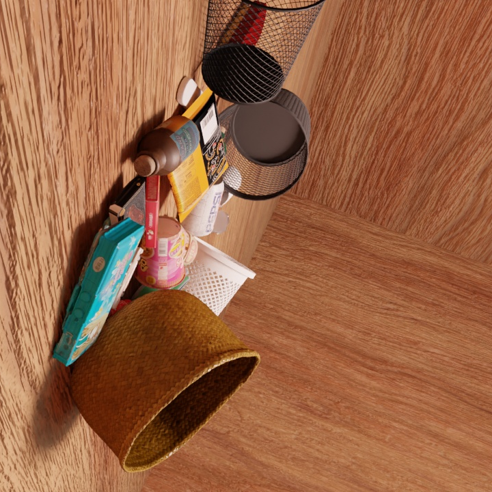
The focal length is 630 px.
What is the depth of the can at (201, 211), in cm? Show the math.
Endpoints: (223, 184), (187, 231)
Real span ≈ 12.9 cm
Span in the image = sqrt((223 - 187)^2 + (231 - 184)^2) = 59 px
Distance = focal length * real span / span in the image = 630 * 12.9 / 59 = 137.7 cm
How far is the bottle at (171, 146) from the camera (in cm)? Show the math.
Endpoints: (137, 173), (192, 121)
Real span ≈ 11.4 cm
Span in the image = sqrt((192 - 137)^2 + (173 - 121)^2) = 76 px
Distance = focal length * real span / span in the image = 630 * 11.4 / 76 = 94.5 cm
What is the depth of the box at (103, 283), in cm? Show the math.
Endpoints: (131, 219), (63, 364)
Real span ≈ 23.3 cm
Span in the image = sqrt((131 - 63)^2 + (364 - 219)^2) = 160 px
Distance = focal length * real span / span in the image = 630 * 23.3 / 160 = 91.7 cm
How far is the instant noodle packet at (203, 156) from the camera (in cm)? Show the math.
Endpoints: (210, 89), (178, 220)
Real span ≈ 24.2 cm
Span in the image = sqrt((210 - 178)^2 + (220 - 89)^2) = 135 px
Distance = focal length * real span / span in the image = 630 * 24.2 / 135 = 112.9 cm
